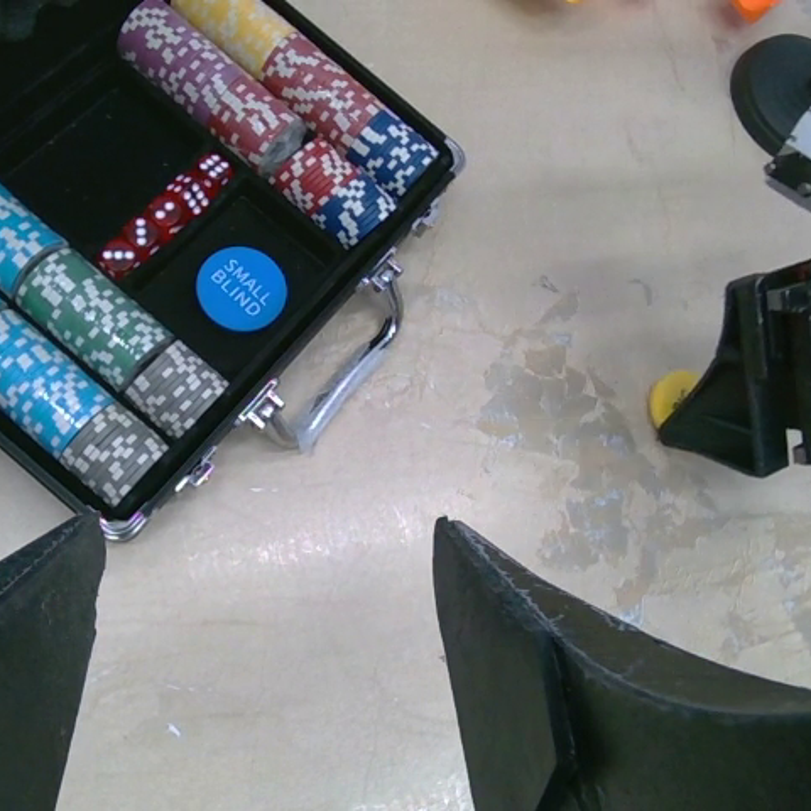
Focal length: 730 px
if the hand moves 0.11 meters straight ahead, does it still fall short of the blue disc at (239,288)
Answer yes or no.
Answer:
yes
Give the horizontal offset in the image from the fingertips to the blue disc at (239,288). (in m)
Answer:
For the blue disc at (239,288): 0.029 meters left.
